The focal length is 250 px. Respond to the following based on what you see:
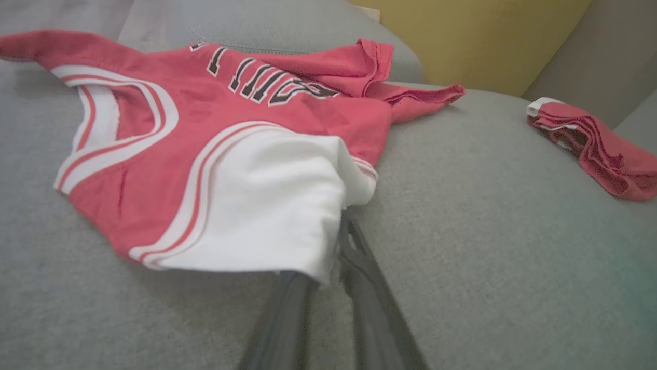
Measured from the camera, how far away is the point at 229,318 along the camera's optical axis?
10.4 centimetres

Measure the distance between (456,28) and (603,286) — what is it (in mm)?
636

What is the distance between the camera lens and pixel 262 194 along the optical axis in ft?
0.319

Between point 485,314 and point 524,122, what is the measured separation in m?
0.347

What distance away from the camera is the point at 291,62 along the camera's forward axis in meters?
0.268

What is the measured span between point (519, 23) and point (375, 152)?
2.020 ft

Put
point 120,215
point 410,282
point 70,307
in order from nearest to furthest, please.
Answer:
point 70,307 < point 120,215 < point 410,282

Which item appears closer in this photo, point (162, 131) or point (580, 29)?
point (162, 131)

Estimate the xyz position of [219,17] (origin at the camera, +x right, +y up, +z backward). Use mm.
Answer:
(-199, 306, -468)

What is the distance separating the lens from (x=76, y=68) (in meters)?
0.186

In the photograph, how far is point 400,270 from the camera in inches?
5.45

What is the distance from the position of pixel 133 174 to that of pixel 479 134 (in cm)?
31.5

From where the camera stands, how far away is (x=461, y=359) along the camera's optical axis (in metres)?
0.115

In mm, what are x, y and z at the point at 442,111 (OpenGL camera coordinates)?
(138, 88, -308)

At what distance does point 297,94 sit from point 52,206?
158 millimetres

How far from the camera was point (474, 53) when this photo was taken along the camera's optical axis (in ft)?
1.959

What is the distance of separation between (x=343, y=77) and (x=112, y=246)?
0.242 metres

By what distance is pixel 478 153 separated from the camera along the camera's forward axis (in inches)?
9.85

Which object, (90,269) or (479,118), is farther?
(479,118)

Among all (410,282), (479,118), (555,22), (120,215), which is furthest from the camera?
(555,22)

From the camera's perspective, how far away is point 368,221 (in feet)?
0.513

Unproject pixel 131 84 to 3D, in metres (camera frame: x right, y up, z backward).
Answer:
(-0.144, 0.073, -0.184)

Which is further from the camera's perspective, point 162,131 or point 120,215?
point 162,131
